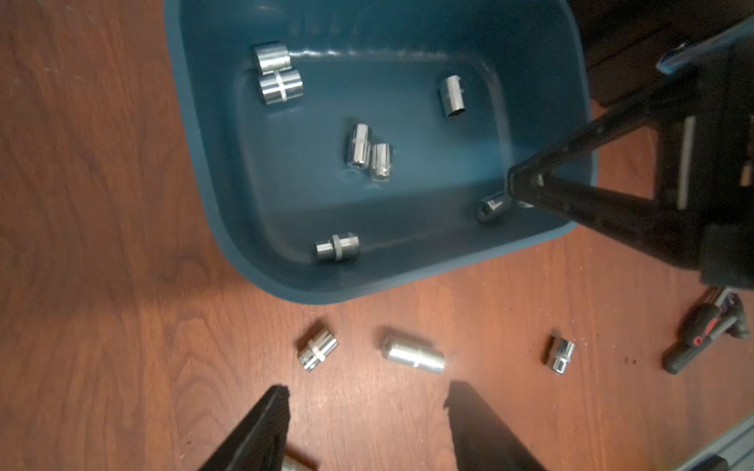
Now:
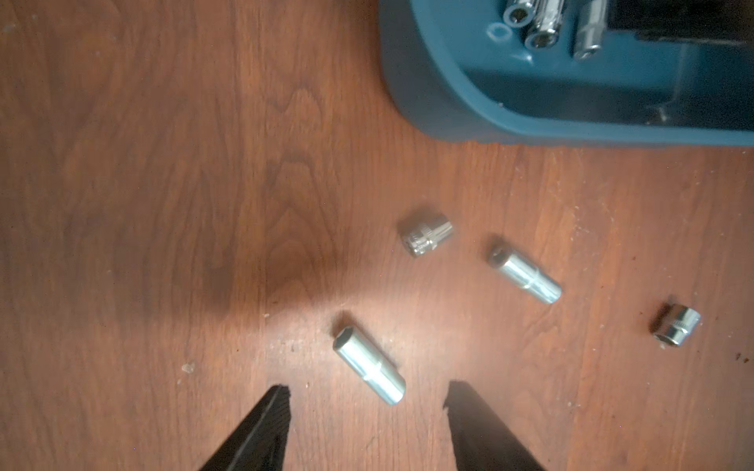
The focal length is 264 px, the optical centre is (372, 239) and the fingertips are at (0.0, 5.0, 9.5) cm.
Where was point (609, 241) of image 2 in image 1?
[486, 302]
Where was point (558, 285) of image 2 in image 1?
[444, 355]
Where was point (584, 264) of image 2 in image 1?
[469, 326]
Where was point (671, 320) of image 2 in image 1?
[554, 352]
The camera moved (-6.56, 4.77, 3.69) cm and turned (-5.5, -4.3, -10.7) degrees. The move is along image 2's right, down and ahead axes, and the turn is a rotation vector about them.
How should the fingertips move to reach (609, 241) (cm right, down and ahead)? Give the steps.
Same point in image 1: (486, 302)
Lens distortion: small
With the camera's turn undone = (486, 302) rotated by (5.5, 4.3, 10.7) degrees = (496, 300)
Parallax in x = 496 - 609 = -113 px
Pixels from centre = 496 - 372 = 124 px
Depth = (focal length × move right - pixels from centre × move ahead) / parallax = (264 × (-6.56) - 124 × 3.69) / (-113) = (-1731.84 - 457.56) / (-113) = -2189.4 / (-113) = 19.4 cm
Right of the camera = (x - centre x) × depth / focal length = (609 - 372) × 19.4 / 264 = 17.4 cm
Down from the camera = (y - centre y) × depth / focal length = (241 - 239) × 19.4 / 264 = 0.1 cm
Offset = (right, down, depth) - fingertips = (17.4, 0.1, 19.4) - (0.0, 5.0, 9.5) = (17.4, -4.9, 9.9) cm
Between the fingers? no
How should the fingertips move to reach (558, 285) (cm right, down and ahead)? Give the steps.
Same point in image 1: (444, 355)
Lens distortion: small
With the camera's turn undone = (444, 355) rotated by (5.5, 4.3, 10.7) degrees = (442, 341)
Parallax in x = 442 - 558 = -116 px
Pixels from centre = 442 - 372 = 70 px
Depth = (focal length × move right - pixels from centre × move ahead) / parallax = (264 × (-6.56) - 70 × 3.69) / (-116) = (-1731.84 - 258.3) / (-116) = -1990.14 / (-116) = 17.2 cm
Right of the camera ≈ 12.1 cm
Down from the camera ≈ 2.8 cm
Offset = (right, down, depth) - fingertips = (12.1, 2.8, 17.2) - (0.0, 5.0, 9.5) = (12.1, -2.2, 7.7) cm
Between the fingers? no
